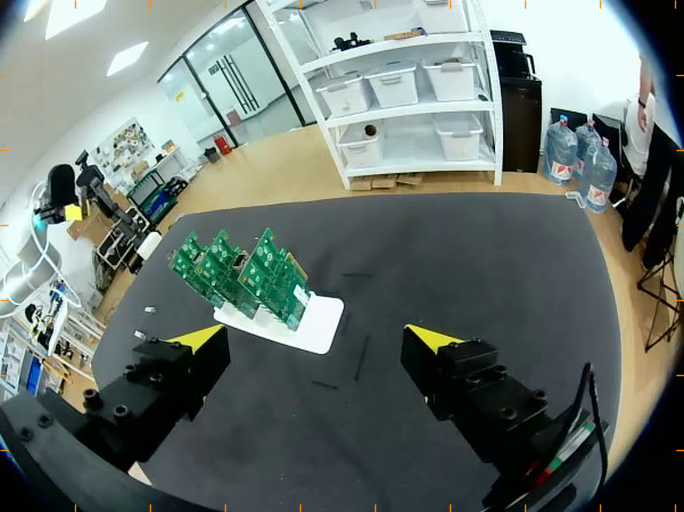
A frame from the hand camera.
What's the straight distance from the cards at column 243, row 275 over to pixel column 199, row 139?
Around 213.6in, point to point.
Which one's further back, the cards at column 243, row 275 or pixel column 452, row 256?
Pixel column 452, row 256 is the farther one.
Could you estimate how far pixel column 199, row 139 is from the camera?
158.8in from the camera.
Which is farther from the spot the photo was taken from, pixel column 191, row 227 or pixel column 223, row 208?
It's pixel column 223, row 208.
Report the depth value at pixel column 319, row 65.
Roughly 42.2in from the viewpoint.
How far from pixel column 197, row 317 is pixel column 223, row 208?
The distance is about 91.2in.
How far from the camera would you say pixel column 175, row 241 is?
That's 25.0in.
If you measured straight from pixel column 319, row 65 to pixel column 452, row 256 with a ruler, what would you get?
Around 54.0in.
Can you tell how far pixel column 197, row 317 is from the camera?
15.5in.
